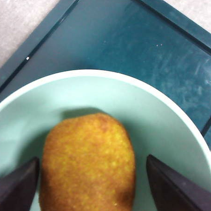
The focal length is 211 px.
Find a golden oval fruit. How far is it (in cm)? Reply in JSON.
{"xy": [88, 169], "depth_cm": 10.7}
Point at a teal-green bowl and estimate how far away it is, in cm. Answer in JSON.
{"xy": [11, 120], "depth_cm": 11.1}
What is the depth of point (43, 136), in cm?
14.3
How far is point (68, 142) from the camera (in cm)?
11.2
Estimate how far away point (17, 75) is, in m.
0.16
